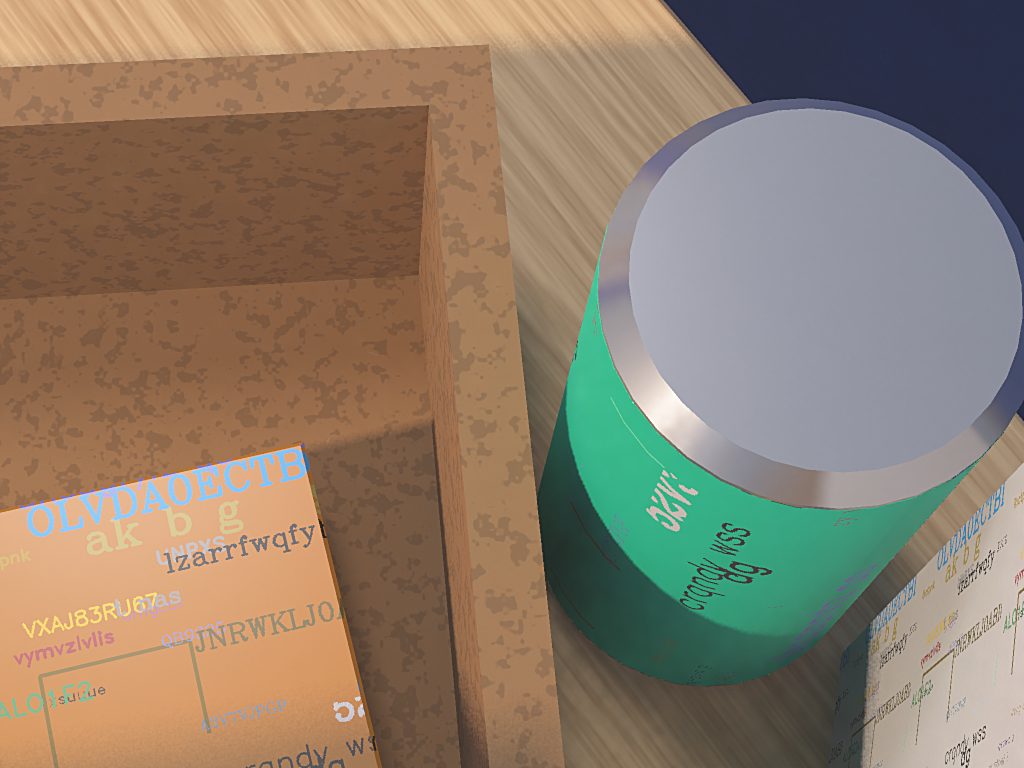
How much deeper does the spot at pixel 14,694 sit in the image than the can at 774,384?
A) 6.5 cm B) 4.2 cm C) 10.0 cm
A
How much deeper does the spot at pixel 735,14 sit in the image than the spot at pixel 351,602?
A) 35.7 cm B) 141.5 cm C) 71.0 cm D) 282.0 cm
C
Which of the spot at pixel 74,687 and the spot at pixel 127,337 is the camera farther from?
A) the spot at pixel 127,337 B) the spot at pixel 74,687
A
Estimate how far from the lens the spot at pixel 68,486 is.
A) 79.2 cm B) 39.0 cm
B
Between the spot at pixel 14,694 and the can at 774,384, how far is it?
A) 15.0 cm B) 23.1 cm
A
